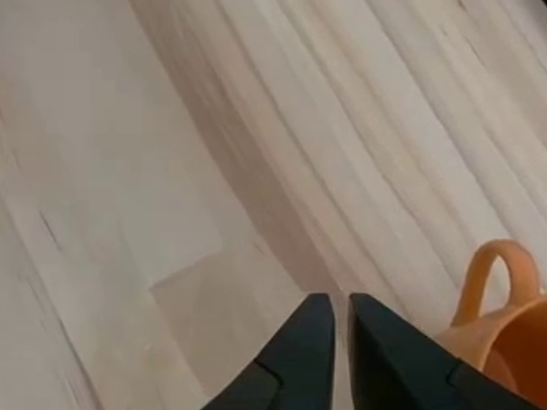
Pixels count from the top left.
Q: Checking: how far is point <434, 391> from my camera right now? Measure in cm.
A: 6.5
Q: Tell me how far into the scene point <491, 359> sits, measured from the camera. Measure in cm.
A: 29.4
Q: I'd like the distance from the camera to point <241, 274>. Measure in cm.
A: 29.6
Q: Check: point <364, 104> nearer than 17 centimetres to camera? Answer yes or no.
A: No
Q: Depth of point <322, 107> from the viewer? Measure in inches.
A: 13.2
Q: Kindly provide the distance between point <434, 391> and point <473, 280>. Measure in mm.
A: 219
